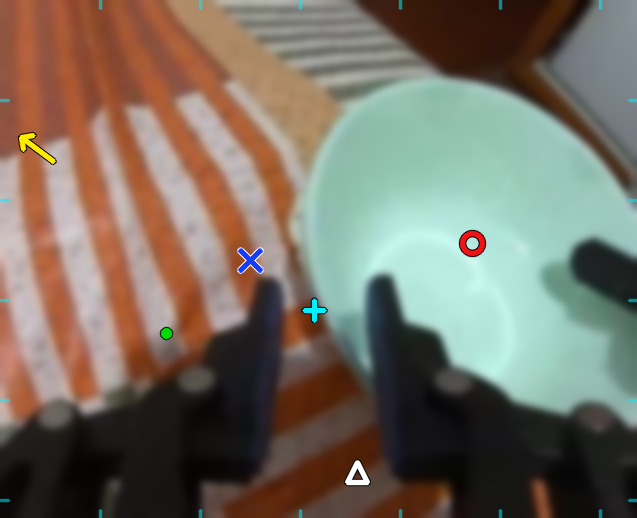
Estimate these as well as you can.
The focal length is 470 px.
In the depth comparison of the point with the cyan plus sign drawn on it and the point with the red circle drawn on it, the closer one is the point with the cyan plus sign drawn on it.
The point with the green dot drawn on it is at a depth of 5.8 in.
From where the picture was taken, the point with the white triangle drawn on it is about 5.5 in away.
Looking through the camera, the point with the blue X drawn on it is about 6.3 in away.
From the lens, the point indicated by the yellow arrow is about 6.7 in away.
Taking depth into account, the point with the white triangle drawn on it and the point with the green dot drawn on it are 3.0 in apart.
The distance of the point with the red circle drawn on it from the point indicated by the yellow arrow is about 7.8 in.
